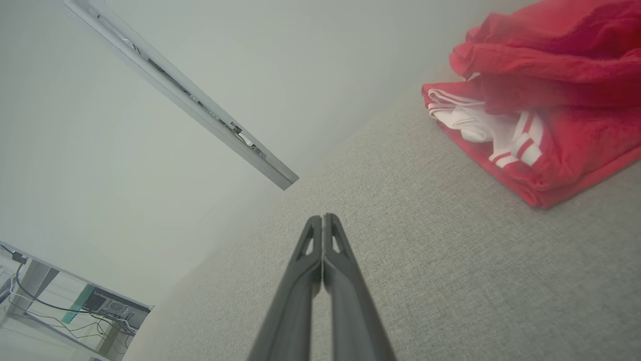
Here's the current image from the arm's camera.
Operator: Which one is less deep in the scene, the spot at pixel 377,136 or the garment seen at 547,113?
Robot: garment seen at 547,113
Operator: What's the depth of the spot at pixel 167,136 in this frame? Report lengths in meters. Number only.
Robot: 0.683
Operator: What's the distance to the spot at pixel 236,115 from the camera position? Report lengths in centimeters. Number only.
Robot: 66.8
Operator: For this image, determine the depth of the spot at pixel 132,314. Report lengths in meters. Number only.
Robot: 1.347
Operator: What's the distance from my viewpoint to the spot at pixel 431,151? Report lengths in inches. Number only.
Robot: 9.5
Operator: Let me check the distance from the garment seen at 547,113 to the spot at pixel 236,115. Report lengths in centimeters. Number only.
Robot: 64.5
